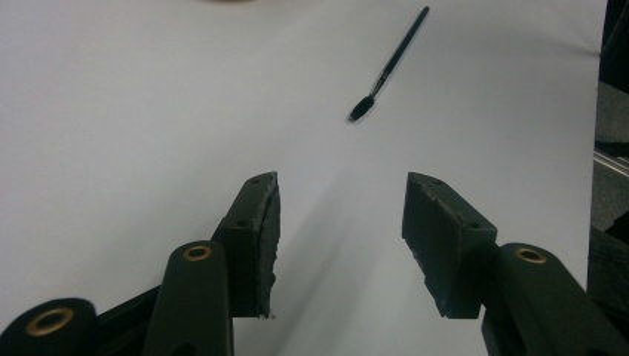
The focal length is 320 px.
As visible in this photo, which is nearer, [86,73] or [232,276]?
[232,276]

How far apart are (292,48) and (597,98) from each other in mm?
258

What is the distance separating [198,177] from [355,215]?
87 millimetres

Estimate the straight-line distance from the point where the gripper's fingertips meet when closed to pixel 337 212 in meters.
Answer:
0.062

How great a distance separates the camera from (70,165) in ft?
0.538

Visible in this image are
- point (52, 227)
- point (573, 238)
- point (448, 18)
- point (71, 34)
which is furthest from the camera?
point (448, 18)

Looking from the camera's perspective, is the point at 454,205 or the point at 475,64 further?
the point at 475,64

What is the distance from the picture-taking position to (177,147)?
17.9 cm

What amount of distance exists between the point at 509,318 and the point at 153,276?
136mm

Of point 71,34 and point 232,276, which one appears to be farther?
point 71,34

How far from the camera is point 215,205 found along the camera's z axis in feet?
0.540

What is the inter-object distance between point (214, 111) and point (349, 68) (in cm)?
10.4

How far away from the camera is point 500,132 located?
22.6 centimetres

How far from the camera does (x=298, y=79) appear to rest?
0.223 meters

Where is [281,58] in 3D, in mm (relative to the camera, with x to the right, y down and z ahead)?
(-23, -86, 232)

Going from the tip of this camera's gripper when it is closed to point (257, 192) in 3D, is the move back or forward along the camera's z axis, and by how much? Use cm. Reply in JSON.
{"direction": "back", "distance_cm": 2.0}

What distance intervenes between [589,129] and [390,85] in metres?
0.159

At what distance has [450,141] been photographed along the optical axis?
214 millimetres

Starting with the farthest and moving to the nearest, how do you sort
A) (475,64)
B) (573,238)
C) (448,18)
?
(448,18) > (475,64) > (573,238)

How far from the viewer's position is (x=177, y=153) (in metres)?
0.177

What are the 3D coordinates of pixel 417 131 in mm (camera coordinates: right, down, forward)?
(70, -31, 214)

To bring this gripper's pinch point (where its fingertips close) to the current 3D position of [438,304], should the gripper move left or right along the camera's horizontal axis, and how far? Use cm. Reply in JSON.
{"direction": "right", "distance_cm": 2.1}

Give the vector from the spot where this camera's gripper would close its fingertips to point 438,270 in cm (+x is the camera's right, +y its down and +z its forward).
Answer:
(2.1, 1.7, -3.1)

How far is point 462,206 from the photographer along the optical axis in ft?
0.266

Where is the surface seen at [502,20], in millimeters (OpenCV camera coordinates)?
(186, -154, 312)

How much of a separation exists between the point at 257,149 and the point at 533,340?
6.17 inches

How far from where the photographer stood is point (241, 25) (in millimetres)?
245
